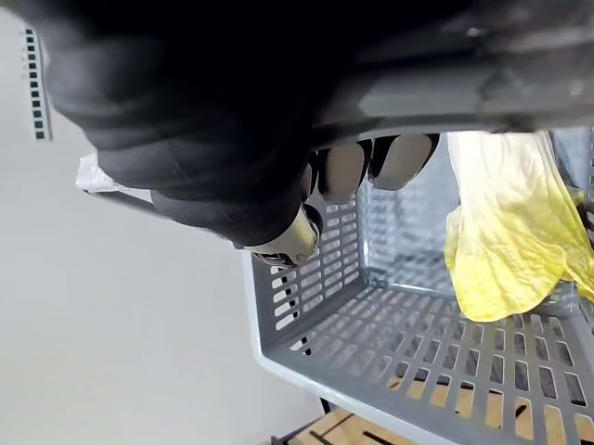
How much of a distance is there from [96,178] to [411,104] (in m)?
0.129

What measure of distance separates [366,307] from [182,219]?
0.305m

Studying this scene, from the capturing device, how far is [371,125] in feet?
0.241

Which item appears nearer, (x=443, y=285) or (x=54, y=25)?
(x=54, y=25)

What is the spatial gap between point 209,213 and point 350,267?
32.7cm

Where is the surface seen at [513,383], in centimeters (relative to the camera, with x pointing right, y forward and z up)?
(16.7, 20.6, -11.3)

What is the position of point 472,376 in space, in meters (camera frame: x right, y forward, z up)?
(0.144, 0.218, -0.113)

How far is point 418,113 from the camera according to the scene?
0.067 metres

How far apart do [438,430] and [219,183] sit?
222 millimetres

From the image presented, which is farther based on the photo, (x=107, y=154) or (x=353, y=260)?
(x=353, y=260)

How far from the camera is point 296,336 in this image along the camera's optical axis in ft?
1.003

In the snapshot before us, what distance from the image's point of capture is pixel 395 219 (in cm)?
35.3

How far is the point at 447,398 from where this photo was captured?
0.208 metres

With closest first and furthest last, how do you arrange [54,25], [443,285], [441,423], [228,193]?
1. [54,25]
2. [228,193]
3. [441,423]
4. [443,285]

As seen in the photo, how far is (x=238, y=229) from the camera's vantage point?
79mm

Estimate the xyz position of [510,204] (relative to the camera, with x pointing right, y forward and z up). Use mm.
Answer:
(185, 233, 23)

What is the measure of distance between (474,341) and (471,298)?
0.037 meters

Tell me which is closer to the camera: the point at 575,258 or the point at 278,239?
the point at 278,239

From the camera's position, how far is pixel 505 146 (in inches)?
9.21

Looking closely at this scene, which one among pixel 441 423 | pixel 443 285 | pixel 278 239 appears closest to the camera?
pixel 278 239

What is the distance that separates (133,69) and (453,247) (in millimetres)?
301

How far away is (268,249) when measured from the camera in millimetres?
97

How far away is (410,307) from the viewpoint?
12.48 inches
